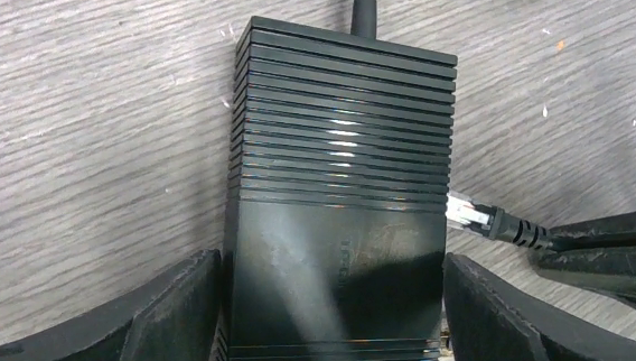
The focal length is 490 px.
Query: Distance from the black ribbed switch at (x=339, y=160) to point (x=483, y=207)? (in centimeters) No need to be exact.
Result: around 6 centimeters
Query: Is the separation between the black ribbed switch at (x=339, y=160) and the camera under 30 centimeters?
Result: yes
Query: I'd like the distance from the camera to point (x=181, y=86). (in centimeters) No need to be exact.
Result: around 15 centimeters
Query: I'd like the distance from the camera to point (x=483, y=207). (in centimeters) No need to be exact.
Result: around 16 centimeters
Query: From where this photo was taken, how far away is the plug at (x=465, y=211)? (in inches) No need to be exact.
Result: around 6 inches
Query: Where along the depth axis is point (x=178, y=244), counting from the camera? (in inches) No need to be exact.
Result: around 6 inches
